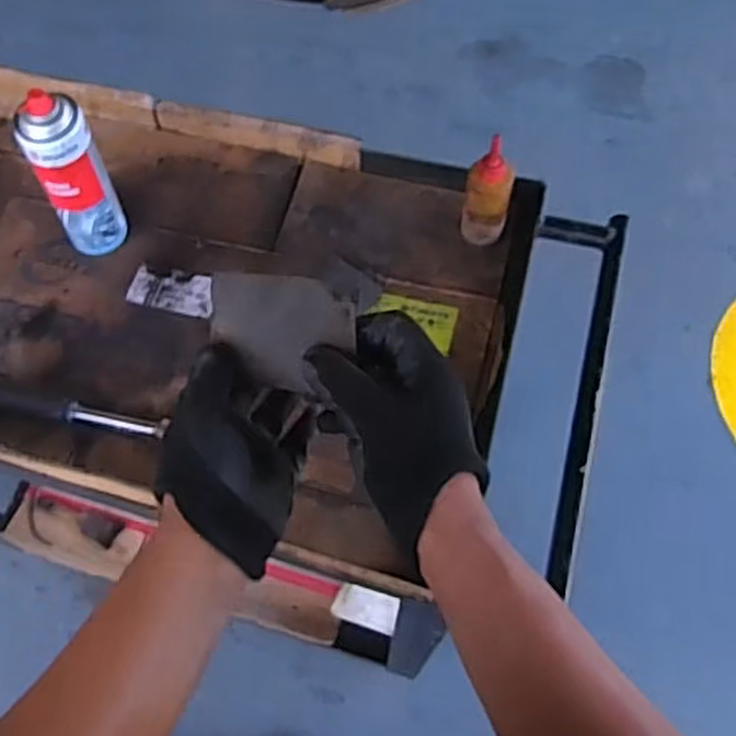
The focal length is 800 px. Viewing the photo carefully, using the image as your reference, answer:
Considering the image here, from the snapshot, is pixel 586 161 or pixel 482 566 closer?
pixel 482 566

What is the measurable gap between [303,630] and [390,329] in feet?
3.386

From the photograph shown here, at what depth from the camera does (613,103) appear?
1.938 meters

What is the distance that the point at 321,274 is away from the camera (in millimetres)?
847

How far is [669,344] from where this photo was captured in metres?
1.628

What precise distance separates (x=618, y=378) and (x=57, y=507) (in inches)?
42.67

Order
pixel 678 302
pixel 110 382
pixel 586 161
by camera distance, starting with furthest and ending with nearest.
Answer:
pixel 586 161
pixel 678 302
pixel 110 382

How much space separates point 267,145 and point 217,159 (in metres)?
0.066

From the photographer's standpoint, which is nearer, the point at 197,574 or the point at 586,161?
the point at 197,574

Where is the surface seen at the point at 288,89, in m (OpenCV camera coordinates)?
(-0.215, -0.729, 2.042)

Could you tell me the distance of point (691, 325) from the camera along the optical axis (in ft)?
5.434

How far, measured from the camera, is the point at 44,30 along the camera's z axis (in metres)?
2.103

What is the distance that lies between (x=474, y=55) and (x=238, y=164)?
1259 mm

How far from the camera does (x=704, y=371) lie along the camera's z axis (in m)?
1.639

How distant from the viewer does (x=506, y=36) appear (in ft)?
6.581

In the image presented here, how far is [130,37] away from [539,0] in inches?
42.98

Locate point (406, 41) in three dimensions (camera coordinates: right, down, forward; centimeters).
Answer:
(8.6, -80.3, 194.7)

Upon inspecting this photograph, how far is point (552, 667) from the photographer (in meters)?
0.408

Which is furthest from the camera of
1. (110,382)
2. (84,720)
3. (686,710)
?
(686,710)

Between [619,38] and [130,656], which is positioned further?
[619,38]

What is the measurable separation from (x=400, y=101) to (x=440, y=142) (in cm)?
15.7

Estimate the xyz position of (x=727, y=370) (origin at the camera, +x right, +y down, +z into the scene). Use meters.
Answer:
(0.687, 0.001, 1.646)

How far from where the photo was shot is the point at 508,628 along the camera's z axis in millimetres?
414
